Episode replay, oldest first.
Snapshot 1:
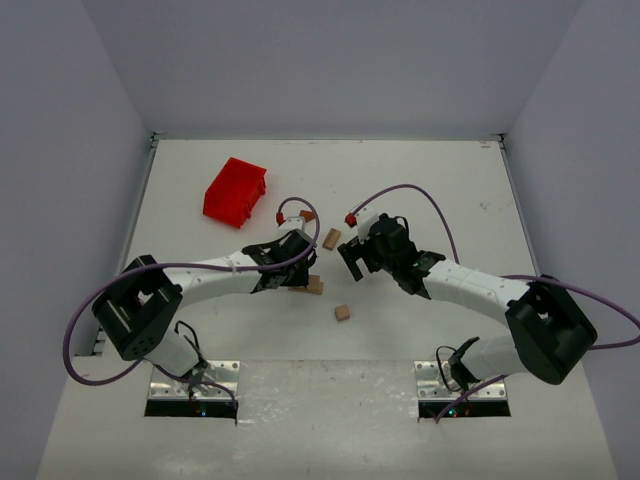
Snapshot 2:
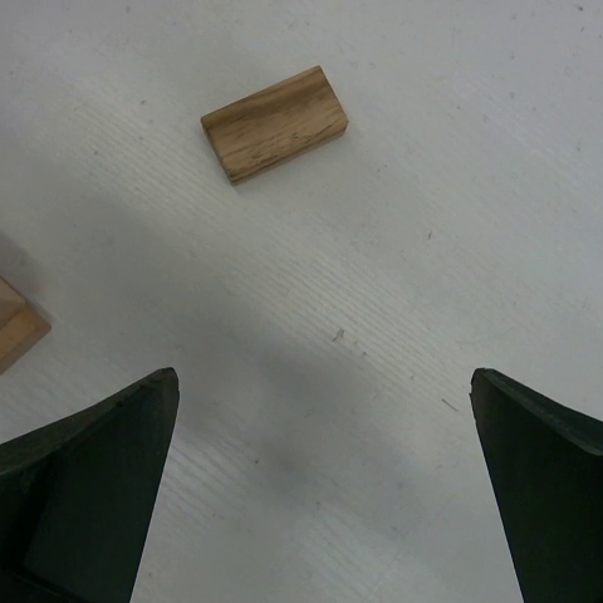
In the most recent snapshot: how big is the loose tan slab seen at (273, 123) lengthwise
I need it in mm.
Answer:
Around 59 millimeters, longest side.
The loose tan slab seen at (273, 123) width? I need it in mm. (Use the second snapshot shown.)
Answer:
Just about 32 millimeters.
